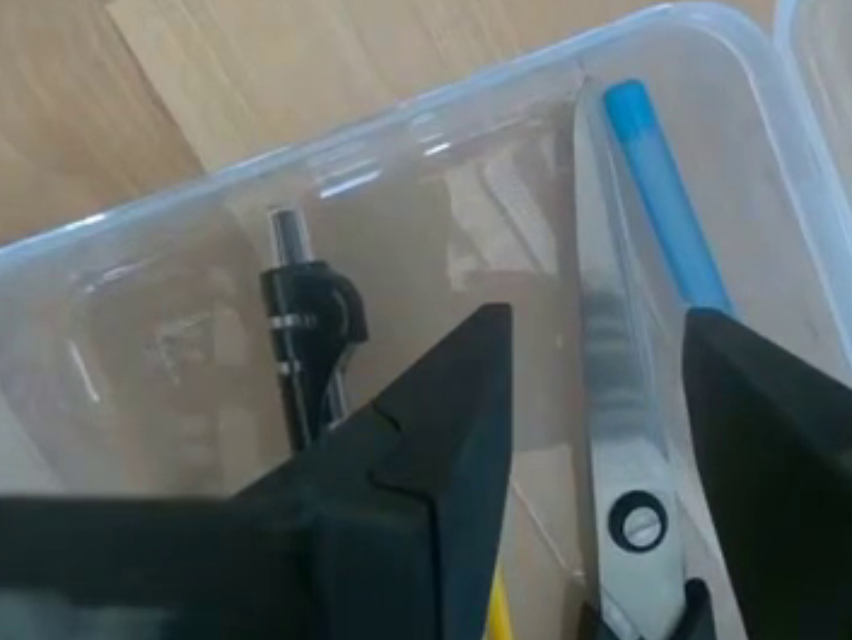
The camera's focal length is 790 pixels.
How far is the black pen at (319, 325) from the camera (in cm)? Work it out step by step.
Physical span ≈ 1.5 cm
Edges: (272, 334), (362, 317)
Span in the image = √((362 − 272)² + (334 − 317)²) = 92 px
Depth = focal length × physical span / span in the image = 790 × 1.5 / 92 = 12.9 cm
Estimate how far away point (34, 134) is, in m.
0.13
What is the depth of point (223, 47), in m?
0.13
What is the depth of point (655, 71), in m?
0.15
